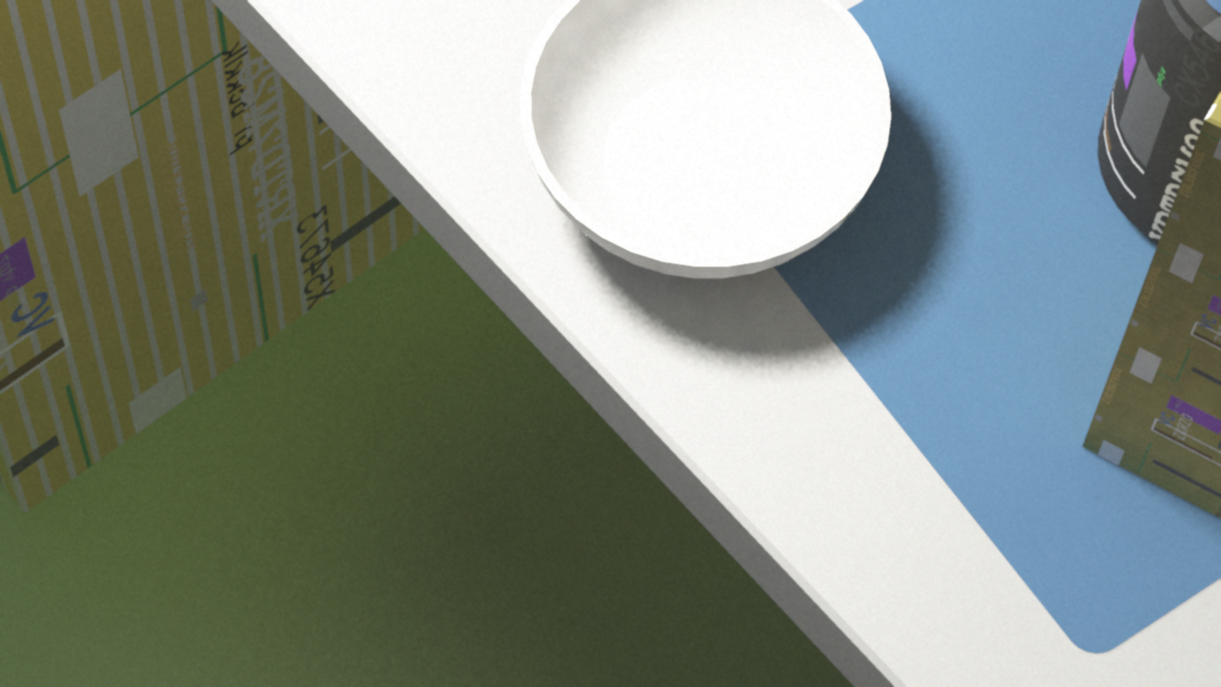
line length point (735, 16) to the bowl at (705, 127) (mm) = 35
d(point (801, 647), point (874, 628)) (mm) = 976
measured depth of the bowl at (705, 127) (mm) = 966
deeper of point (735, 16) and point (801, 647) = point (801, 647)
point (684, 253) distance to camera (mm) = 941
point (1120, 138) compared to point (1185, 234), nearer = point (1185, 234)
